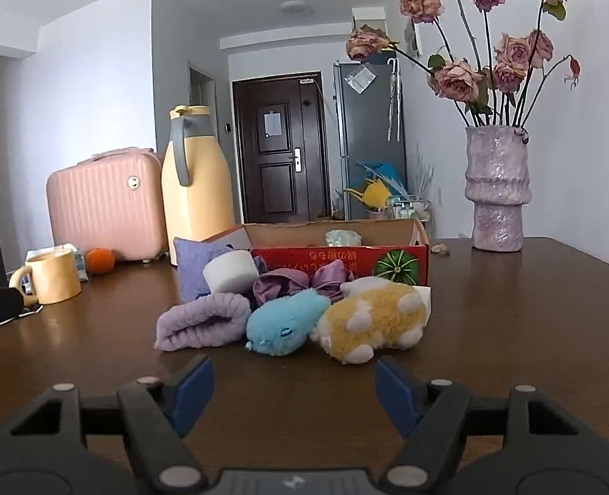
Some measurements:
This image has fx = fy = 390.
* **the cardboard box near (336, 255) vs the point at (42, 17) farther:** the point at (42, 17)
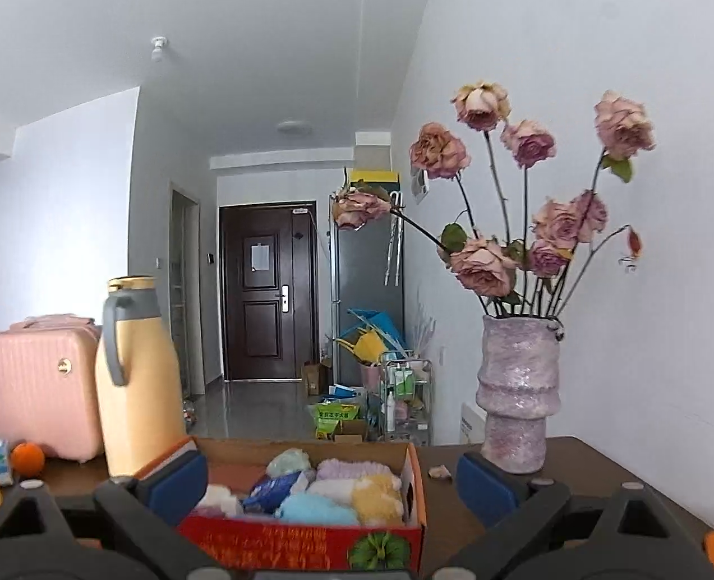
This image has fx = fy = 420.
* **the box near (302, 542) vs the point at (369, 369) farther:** the point at (369, 369)
